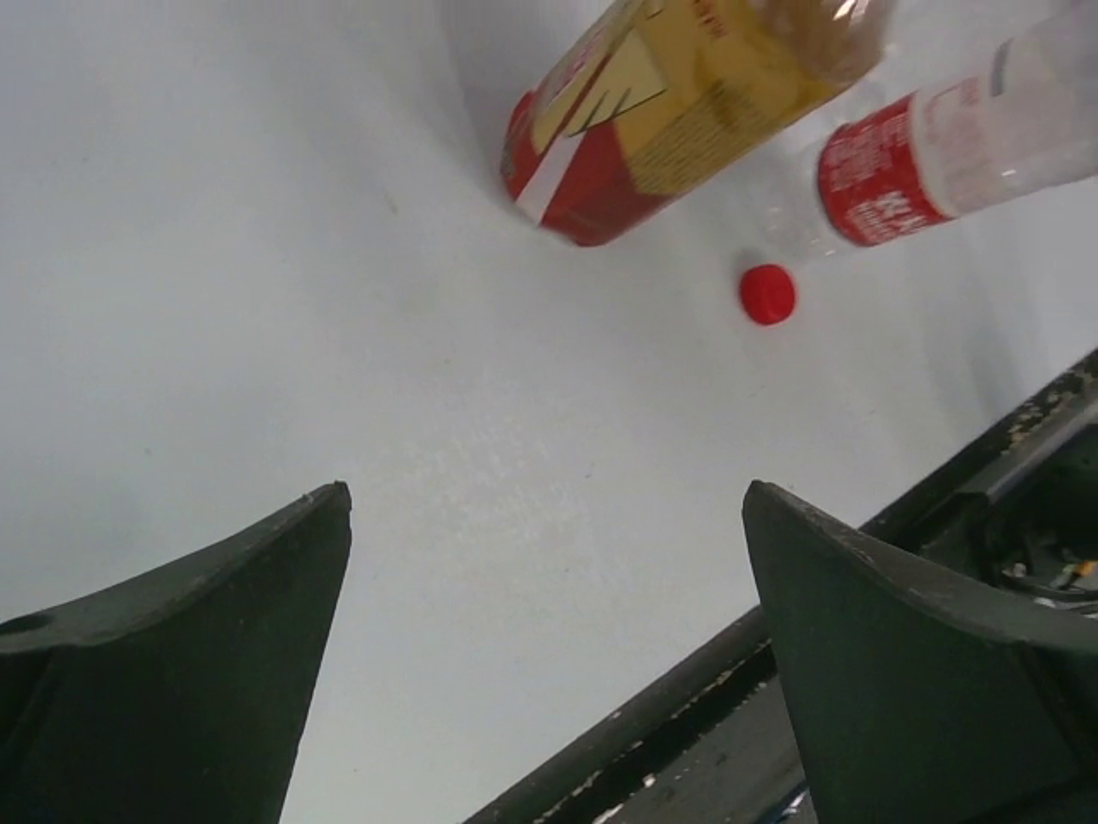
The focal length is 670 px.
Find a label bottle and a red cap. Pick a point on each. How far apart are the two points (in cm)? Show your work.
Label bottle: at (961, 146), depth ≈ 27.3 cm
Red cap: at (767, 294), depth ≈ 35.2 cm
Difference across the image ≈ 7.2 cm
Depth difference = 35.2 - 27.3 = 7.9 cm
Total distance = √(difference across the image² + depth difference²) = √(7.2² + 7.9²) = 10.7 cm
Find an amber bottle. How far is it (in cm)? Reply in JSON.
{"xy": [687, 86], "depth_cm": 20.4}
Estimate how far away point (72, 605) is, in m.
0.085
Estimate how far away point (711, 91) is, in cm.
20.3
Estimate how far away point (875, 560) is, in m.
0.097
